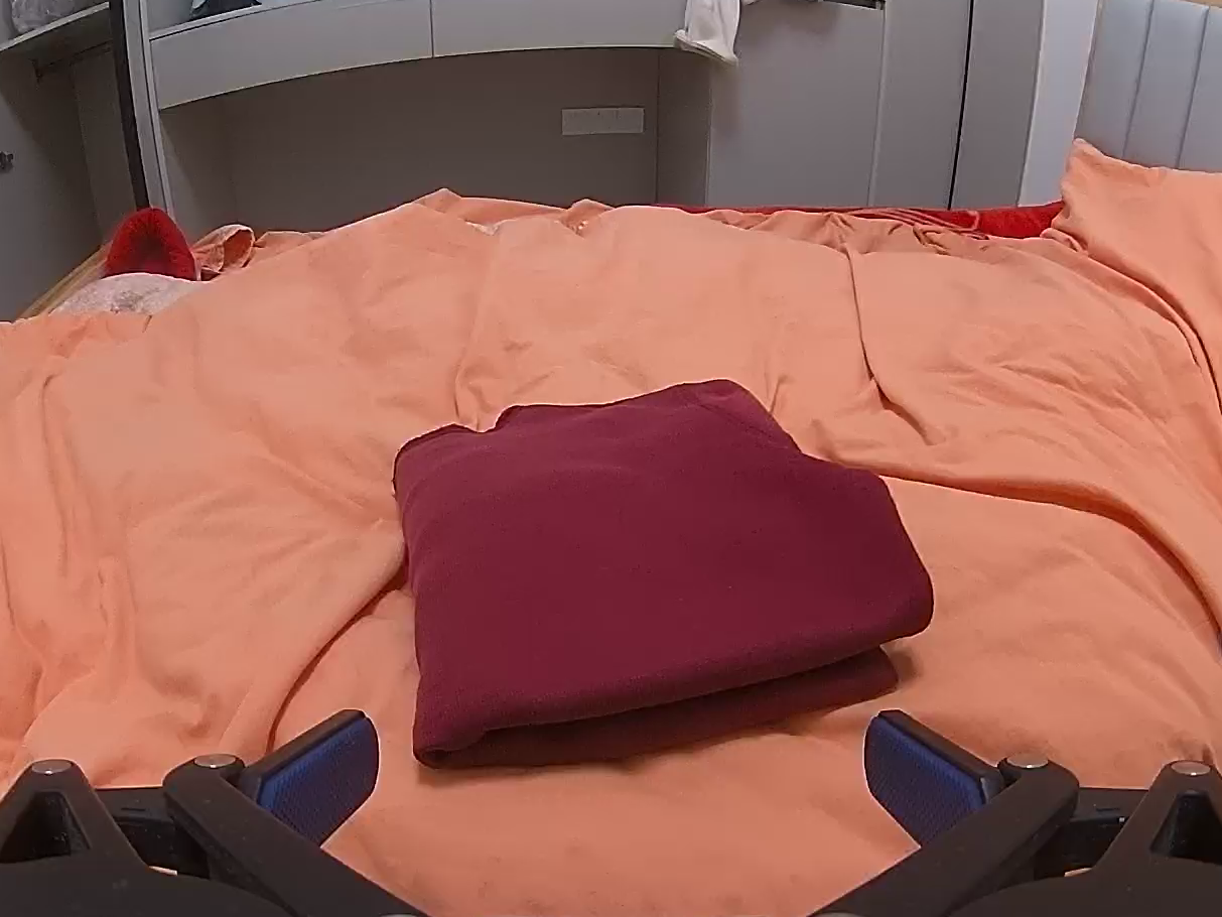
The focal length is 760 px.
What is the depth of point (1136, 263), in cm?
67.1
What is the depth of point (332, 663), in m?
0.307
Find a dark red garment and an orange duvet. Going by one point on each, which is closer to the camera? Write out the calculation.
Dark red garment: pixel (653, 567), depth ≈ 30.9 cm
Orange duvet: pixel (160, 466), depth ≈ 43.1 cm
Comparison: 30.9 < 43.1
Answer: dark red garment
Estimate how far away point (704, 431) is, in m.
0.394
